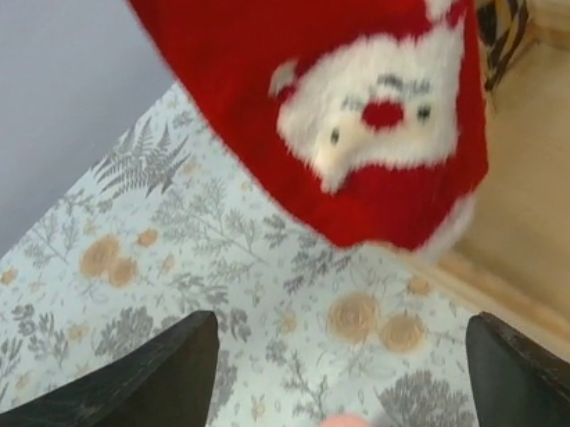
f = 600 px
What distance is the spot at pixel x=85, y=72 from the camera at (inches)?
It's roughly 26.9 in from the lens.
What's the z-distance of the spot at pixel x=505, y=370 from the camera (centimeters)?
Roughly 10.9 cm from the viewpoint.
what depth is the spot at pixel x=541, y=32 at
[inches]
The depth is 18.5 in.
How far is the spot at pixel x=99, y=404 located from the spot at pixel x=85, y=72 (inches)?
About 25.5 in apart.
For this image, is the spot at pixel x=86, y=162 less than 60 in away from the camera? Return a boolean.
True
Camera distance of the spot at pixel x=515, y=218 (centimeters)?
Somewhere near 40.7 cm.
